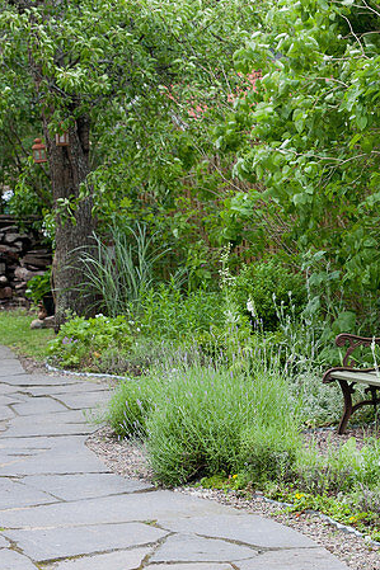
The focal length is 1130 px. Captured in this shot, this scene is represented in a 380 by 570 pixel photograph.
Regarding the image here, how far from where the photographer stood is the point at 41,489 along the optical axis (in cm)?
578

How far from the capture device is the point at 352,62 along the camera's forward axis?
7189 mm

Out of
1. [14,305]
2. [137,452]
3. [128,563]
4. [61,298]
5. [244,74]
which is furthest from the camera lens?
[14,305]

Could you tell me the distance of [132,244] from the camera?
11.1 meters

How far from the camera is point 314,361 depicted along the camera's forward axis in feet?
25.7

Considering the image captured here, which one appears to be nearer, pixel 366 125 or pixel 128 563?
pixel 128 563

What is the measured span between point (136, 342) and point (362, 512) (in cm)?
412

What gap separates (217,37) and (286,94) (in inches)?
111

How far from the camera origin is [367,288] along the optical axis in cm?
797

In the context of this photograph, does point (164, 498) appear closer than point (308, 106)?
Yes

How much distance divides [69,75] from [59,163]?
1.82 m

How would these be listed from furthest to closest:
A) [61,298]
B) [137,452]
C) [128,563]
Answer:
[61,298] > [137,452] > [128,563]

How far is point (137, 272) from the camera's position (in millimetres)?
10729

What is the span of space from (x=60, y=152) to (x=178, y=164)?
1958 millimetres

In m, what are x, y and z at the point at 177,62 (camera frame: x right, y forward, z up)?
(-0.10, 10.25, 1.99)

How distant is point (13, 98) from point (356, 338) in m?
5.66

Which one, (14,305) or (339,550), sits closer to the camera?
(339,550)

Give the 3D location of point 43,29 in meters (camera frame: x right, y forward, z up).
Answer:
(-1.24, 9.99, 2.19)

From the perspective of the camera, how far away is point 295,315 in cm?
879

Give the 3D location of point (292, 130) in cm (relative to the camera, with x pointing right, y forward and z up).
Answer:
(73, 797, 109)

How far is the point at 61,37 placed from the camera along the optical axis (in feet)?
33.7

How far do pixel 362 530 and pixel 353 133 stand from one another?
3320 millimetres

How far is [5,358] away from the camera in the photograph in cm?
1086
